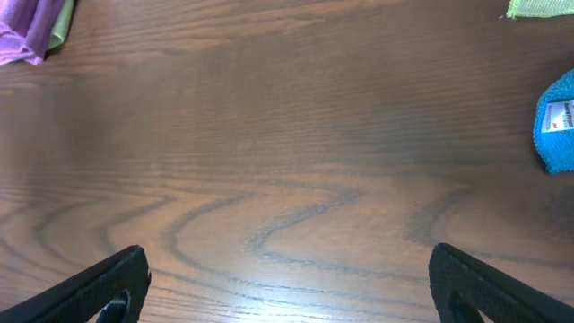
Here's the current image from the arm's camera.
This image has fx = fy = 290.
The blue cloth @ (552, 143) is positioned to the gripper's right.
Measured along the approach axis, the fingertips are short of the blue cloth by 4.7 inches.
